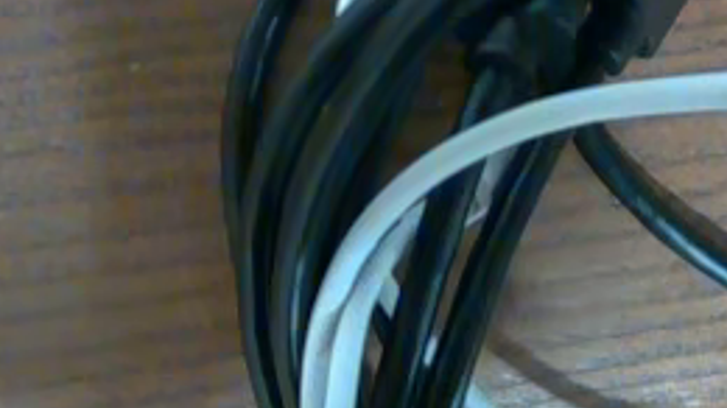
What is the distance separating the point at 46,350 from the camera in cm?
12.2

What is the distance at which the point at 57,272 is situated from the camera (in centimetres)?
12.2

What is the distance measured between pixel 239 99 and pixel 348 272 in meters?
0.03

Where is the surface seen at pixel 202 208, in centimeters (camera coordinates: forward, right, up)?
(12.2, -2.1, -0.1)

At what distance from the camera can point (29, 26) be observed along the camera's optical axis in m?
0.12

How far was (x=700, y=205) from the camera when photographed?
12.5 centimetres

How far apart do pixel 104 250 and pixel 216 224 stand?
15 millimetres

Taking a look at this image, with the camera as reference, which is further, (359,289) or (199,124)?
(199,124)

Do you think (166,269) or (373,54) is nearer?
(373,54)

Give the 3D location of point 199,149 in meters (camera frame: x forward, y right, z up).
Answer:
(0.121, -0.021, 0.007)

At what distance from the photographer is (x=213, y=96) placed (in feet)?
0.40

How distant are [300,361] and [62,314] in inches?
1.52

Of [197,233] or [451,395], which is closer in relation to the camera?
[451,395]

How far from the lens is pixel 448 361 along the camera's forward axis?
100 mm

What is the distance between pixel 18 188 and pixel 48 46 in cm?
1.9

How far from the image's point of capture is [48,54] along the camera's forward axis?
0.12 meters

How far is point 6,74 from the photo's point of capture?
0.12 metres

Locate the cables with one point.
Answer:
(345, 353)
